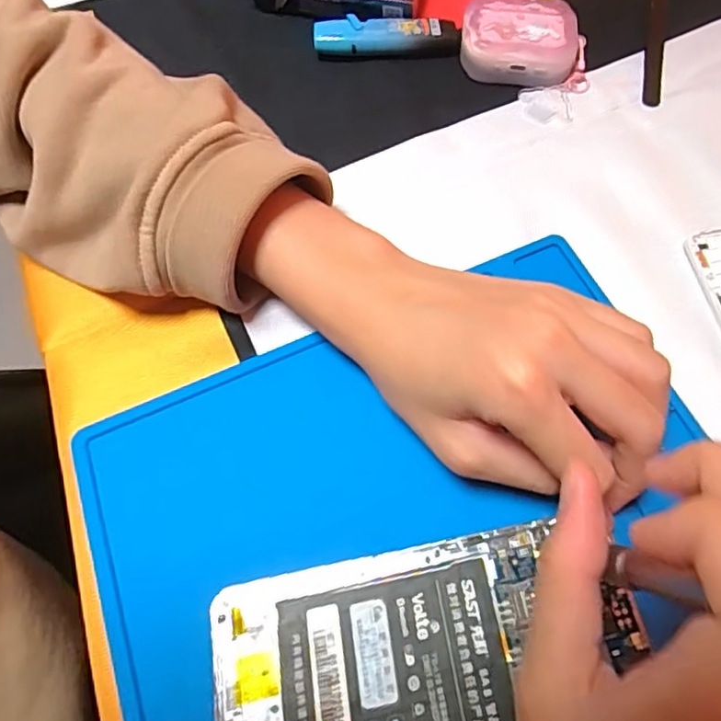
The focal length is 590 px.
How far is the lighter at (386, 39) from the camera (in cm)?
34.8
